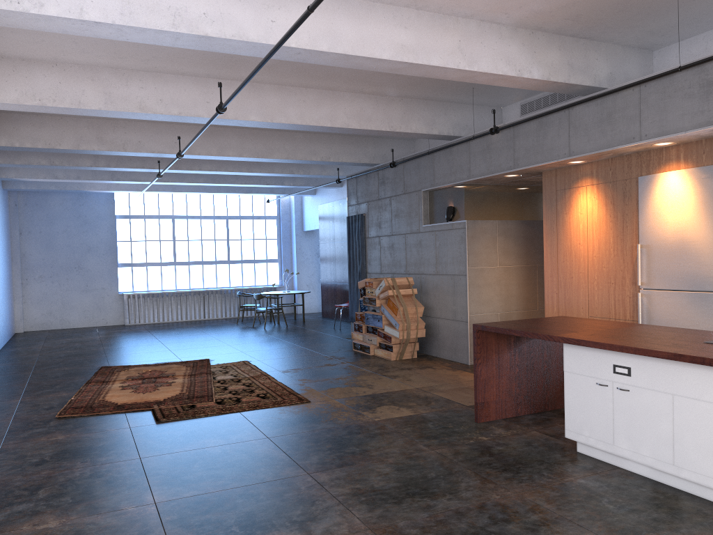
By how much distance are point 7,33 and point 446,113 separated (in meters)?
5.74

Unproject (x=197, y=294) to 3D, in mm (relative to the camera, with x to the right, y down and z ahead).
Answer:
(-5271, 379, 17533)

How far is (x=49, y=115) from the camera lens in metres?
9.53

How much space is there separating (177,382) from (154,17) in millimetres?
4945

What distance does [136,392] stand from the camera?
25.4 feet

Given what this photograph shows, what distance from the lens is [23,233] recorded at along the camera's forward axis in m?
15.8

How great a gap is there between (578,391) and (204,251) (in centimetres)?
1477

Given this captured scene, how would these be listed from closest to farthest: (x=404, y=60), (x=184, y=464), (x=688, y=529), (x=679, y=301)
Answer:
1. (x=688, y=529)
2. (x=184, y=464)
3. (x=404, y=60)
4. (x=679, y=301)

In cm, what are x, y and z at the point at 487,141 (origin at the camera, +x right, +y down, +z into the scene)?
(144, -194, 853)

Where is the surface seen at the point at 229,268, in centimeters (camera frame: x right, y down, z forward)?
(-454, -37, 1825)

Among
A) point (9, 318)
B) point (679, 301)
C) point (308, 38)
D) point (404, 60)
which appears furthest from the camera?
point (9, 318)

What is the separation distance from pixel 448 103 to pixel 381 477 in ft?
21.2

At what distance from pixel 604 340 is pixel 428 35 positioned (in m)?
3.33

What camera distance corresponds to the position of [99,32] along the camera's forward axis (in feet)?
15.9

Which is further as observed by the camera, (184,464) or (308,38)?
(308,38)

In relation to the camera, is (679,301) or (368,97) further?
(368,97)

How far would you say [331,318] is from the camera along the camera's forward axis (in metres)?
16.8

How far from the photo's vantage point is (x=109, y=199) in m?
16.7

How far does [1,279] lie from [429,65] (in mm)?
11331

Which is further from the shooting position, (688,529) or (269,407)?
(269,407)

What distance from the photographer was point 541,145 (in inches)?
297

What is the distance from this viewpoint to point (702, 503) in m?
3.94

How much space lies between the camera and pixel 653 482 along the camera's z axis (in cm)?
432
